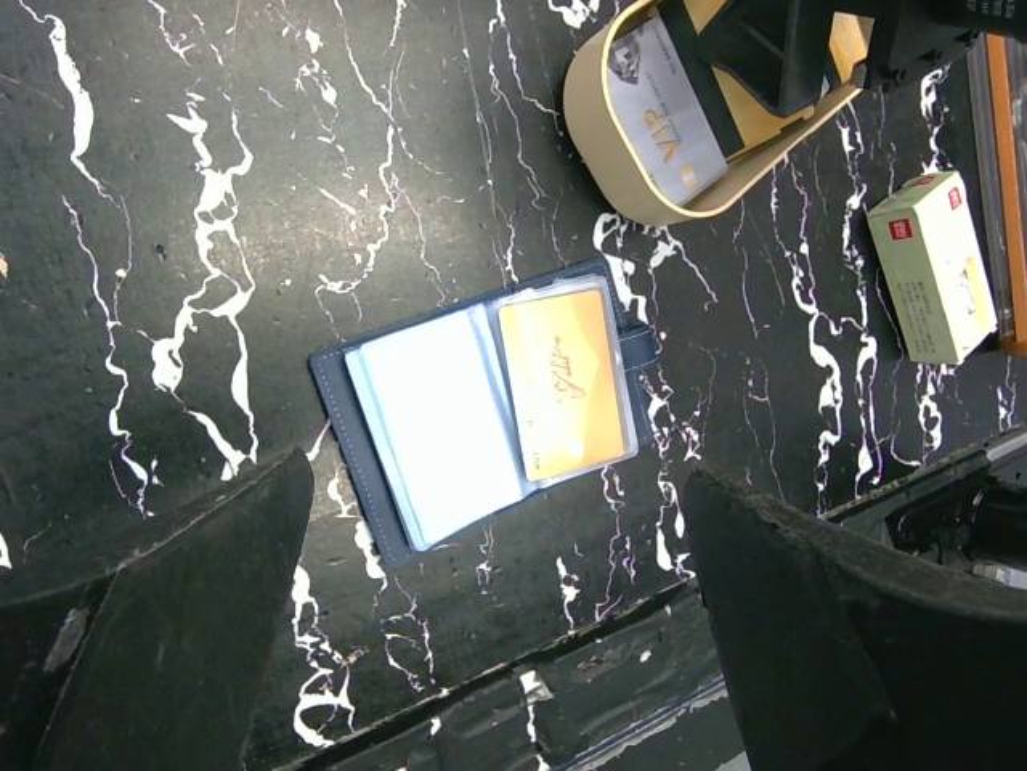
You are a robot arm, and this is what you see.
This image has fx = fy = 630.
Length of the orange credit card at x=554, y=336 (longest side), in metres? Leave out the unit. 0.086
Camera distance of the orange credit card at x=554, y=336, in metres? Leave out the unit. 0.303
